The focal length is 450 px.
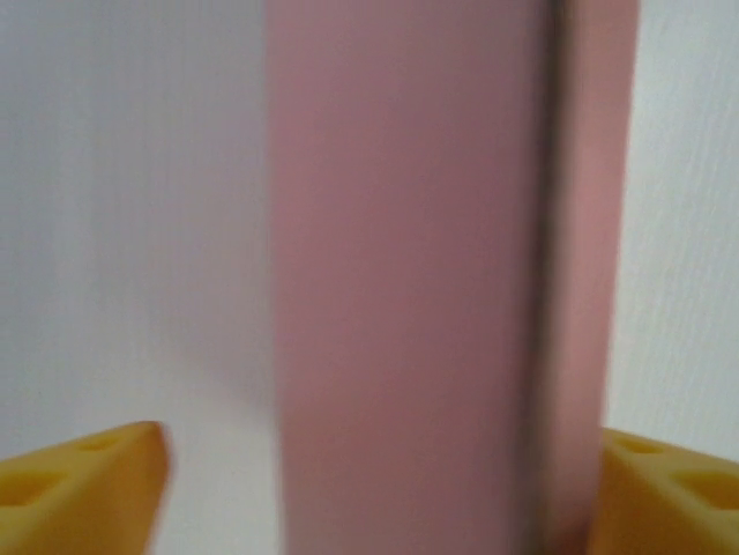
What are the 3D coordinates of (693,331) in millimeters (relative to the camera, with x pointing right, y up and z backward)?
(129, -21, -176)

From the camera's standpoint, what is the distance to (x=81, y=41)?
0.140 meters

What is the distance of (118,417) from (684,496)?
16.9 cm

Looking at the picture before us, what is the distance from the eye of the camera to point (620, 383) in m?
0.178

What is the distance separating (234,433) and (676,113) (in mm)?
197

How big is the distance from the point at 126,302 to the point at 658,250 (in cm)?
19.4

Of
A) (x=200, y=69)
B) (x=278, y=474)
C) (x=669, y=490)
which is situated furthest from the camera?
(x=278, y=474)

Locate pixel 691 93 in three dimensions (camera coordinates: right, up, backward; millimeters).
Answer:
(115, 65, -158)

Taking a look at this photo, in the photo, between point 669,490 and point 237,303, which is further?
point 237,303

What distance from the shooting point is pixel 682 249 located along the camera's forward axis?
0.169m

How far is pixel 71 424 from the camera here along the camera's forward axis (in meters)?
0.162

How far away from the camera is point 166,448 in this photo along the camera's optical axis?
0.305 ft

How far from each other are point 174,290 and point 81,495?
0.099 metres

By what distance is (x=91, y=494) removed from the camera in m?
0.068

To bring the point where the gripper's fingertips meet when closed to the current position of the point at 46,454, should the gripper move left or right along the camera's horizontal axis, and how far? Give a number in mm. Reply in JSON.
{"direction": "left", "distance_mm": 55}

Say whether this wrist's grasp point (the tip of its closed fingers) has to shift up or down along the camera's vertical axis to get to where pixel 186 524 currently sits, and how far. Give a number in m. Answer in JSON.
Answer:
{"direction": "down", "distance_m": 0.061}

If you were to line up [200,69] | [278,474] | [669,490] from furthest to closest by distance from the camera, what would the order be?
[278,474]
[200,69]
[669,490]

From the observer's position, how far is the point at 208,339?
0.161 metres

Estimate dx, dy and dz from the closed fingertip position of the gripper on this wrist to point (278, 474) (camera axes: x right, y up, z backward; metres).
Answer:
(-0.035, -0.040, -0.077)

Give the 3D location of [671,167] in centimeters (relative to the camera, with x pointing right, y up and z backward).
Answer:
(11.1, 4.0, -16.2)

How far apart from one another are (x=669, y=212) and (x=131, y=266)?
194 millimetres

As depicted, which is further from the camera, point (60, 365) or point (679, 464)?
point (60, 365)

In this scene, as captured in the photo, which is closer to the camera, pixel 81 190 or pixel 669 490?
pixel 669 490

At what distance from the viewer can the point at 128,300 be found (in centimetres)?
15.6

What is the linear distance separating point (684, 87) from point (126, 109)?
190 mm

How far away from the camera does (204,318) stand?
0.160 meters

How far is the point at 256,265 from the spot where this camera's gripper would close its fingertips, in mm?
85
